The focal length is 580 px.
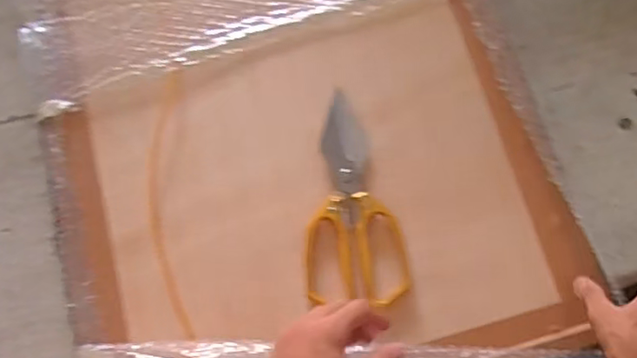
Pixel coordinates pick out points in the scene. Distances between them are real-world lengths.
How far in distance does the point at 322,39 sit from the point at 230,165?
0.170 meters

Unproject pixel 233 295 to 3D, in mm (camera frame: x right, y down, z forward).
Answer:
(-83, 116, 574)

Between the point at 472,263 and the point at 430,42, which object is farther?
the point at 430,42

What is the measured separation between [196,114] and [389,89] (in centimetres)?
20.6

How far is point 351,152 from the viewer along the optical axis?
0.598 meters

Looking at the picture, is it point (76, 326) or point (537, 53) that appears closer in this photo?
point (76, 326)

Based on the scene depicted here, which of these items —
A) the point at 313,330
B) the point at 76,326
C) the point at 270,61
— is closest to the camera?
the point at 313,330

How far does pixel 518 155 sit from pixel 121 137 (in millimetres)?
413

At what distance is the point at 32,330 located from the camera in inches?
23.56

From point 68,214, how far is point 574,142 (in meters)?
0.539

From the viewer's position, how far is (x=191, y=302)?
0.571m

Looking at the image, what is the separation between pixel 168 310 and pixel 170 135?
18.0 centimetres

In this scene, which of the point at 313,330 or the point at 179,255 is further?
the point at 179,255

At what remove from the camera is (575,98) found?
63.8 centimetres

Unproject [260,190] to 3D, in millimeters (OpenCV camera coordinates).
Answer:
(-59, 13, 608)

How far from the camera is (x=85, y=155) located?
630mm

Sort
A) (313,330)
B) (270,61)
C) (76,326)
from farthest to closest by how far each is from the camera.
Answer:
(270,61) > (76,326) > (313,330)

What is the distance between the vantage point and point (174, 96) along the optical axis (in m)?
0.635

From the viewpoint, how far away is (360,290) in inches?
21.96

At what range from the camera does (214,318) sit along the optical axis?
1.855ft

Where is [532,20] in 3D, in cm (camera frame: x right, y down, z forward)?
(24.3, -17.9, 66.3)

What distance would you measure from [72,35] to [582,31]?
22.58 inches

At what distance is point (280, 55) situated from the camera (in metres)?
0.645
